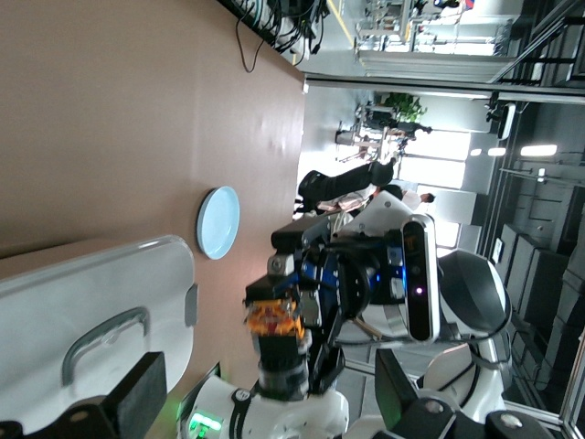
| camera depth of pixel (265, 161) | 1146mm. |
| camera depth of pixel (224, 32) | 802mm. |
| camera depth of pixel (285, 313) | 275mm. |
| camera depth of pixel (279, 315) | 276mm. |
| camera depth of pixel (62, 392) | 342mm. |
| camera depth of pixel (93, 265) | 366mm. |
